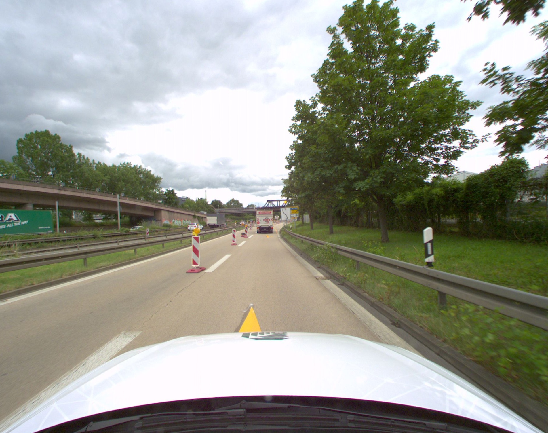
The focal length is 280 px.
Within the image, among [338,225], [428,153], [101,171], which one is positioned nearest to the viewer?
[428,153]

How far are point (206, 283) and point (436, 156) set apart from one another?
11.1 m

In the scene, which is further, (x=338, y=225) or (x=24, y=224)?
(x=338, y=225)

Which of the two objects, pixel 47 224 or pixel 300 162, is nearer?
pixel 300 162

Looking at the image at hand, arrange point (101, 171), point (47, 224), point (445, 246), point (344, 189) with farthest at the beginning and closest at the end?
point (101, 171)
point (47, 224)
point (344, 189)
point (445, 246)

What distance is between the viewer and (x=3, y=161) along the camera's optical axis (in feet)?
162

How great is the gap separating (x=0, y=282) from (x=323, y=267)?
927 centimetres

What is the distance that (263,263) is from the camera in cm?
1171

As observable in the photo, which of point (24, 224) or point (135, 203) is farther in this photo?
point (135, 203)

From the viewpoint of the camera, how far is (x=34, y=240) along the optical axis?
2393 centimetres

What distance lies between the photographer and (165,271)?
387 inches

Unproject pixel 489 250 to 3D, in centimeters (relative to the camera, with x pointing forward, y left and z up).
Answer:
(924, -685, -107)

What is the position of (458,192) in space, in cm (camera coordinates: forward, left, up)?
(1488, -941, 119)

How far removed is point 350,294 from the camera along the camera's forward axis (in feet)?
20.5

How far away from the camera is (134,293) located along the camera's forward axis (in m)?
6.41

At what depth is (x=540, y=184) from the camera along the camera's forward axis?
10726 millimetres

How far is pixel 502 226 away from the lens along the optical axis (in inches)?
499

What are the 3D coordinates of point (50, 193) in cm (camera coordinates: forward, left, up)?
(4103, 3415, 349)

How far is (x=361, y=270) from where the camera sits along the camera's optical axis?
26.1 feet

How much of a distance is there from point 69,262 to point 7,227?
2655 cm

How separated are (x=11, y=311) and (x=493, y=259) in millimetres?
11578

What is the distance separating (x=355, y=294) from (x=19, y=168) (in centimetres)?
7229

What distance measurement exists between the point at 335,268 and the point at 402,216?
1562 centimetres
